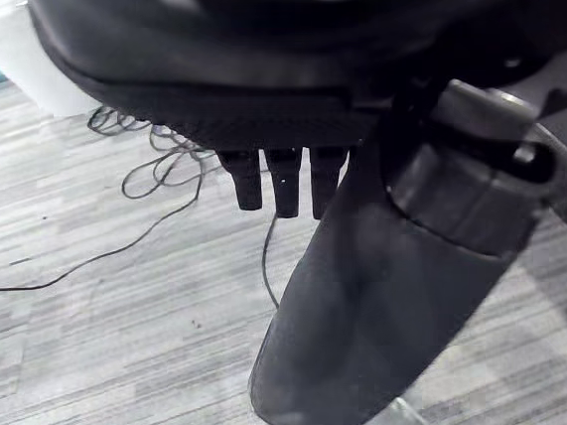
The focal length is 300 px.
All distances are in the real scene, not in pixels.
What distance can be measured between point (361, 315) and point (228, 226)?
2.485ft

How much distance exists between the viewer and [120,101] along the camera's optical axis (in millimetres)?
64

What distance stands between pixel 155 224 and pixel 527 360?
0.913 metres

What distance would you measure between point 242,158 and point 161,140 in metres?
1.078

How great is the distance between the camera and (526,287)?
0.600m

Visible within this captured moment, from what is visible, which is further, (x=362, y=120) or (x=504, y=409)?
(x=504, y=409)

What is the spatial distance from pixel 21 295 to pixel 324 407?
37.66 inches

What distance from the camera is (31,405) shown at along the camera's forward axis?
62.4 cm

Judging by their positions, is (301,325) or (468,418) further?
(468,418)

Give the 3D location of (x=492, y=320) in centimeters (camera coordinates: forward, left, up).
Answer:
(57.8, -42.9, -22.2)

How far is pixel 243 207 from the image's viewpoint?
0.165 metres

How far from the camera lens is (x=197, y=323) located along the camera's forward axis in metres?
0.668

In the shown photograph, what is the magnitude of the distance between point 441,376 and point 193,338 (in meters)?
0.502

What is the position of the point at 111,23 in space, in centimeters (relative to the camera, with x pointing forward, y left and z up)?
(4.8, 2.6, 2.9)

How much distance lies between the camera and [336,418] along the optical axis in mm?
106

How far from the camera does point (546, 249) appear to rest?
638 mm

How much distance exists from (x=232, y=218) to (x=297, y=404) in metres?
0.740

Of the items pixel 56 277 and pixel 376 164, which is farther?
pixel 56 277

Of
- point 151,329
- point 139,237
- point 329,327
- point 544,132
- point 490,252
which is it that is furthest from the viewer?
point 139,237

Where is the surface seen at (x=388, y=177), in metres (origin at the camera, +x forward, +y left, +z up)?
(0.065, -0.024, 0.008)

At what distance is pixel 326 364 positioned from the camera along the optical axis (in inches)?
3.61

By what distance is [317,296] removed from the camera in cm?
9.0

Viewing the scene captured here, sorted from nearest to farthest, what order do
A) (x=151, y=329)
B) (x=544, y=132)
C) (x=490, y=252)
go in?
(x=490, y=252)
(x=544, y=132)
(x=151, y=329)
